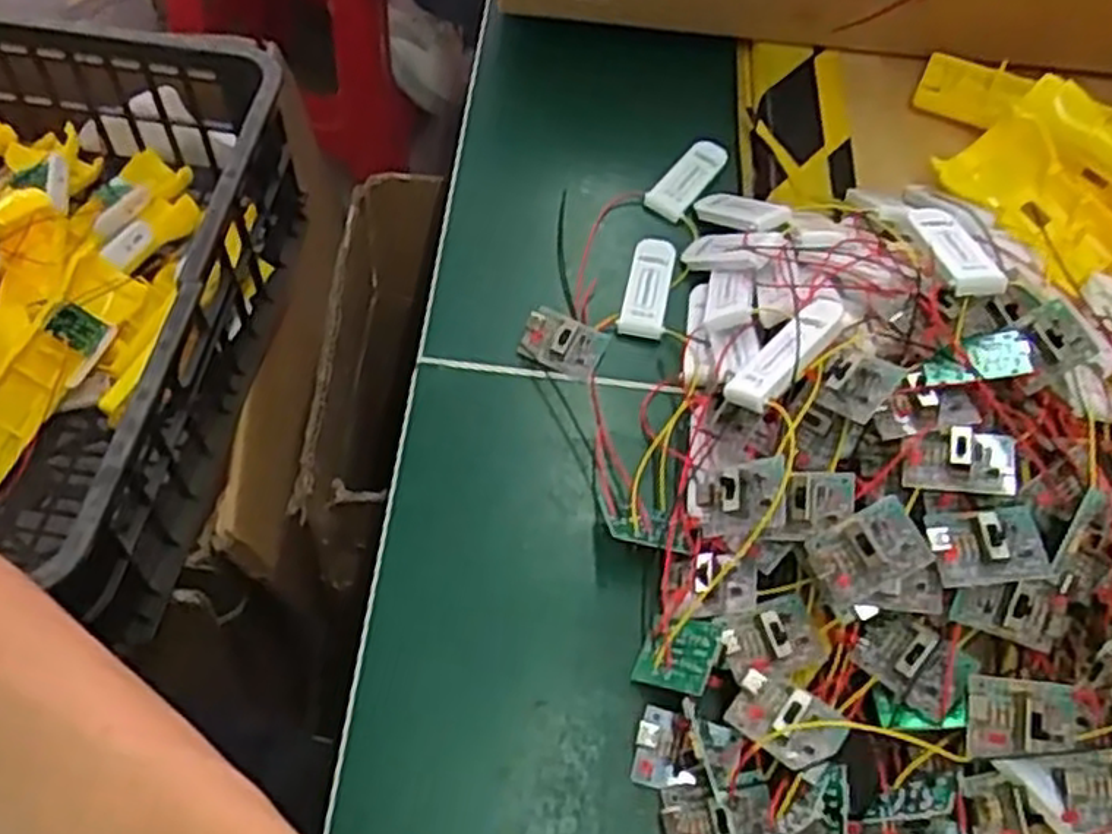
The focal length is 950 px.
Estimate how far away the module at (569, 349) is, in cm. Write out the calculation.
Opposite edges: (523, 329), (600, 361)
Actual span ≈ 3.8 cm
Apparent span = √((600 − 523)² + (361 − 329)²) = 83 px
Depth = focal length × actual span / apparent span = 950 × 3.8 / 83 = 43.5 cm
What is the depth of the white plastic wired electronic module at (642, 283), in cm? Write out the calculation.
Opposite edges: (656, 239), (637, 338)
Actual span ≈ 4.8 cm
Apparent span = √((656 − 637)² + (338 − 239)²) = 101 px
Depth = focal length × actual span / apparent span = 950 × 4.8 / 101 = 45.1 cm
